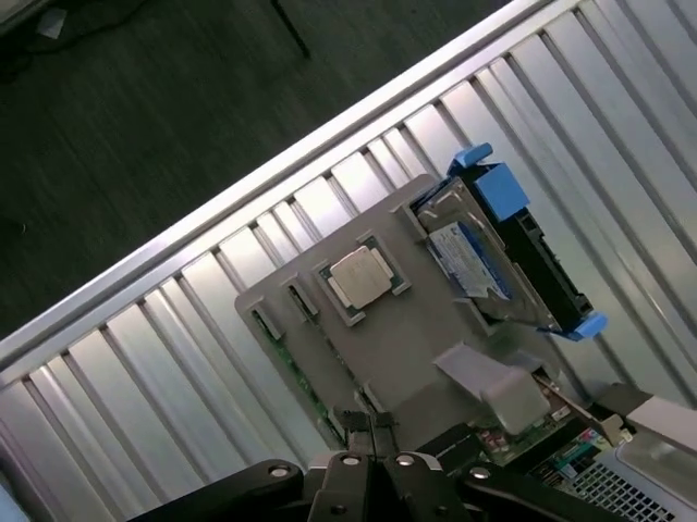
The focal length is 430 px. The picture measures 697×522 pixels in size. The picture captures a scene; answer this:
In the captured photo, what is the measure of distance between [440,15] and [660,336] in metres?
1.203

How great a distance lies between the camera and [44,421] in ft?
1.210

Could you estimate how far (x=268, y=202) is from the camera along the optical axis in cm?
38.2

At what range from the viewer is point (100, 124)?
1224mm

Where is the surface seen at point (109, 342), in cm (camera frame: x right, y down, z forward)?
(-21.0, 6.7, 37.5)

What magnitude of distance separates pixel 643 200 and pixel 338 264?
289mm

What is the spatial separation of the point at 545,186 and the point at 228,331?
1.031 ft

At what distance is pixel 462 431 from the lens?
33.4 cm

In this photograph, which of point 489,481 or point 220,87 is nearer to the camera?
point 489,481

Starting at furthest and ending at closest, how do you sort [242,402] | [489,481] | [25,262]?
[25,262] > [242,402] > [489,481]

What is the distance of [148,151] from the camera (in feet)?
4.004

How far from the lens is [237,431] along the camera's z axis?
1.228 feet

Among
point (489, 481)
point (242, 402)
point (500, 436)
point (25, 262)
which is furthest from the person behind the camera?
point (25, 262)

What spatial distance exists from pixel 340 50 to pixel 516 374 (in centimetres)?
123.7

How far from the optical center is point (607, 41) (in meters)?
0.397

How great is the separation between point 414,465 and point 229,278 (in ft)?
0.991

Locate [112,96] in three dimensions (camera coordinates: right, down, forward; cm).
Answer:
(-68.1, -49.3, 123.0)

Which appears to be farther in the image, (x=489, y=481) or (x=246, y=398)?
(x=246, y=398)

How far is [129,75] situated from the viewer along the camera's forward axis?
4.053 feet

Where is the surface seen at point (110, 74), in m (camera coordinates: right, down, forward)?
(-0.690, -0.559, 1.235)

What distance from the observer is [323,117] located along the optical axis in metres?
1.240

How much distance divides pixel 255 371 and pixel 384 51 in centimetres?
116.1

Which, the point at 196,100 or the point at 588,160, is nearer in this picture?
the point at 588,160
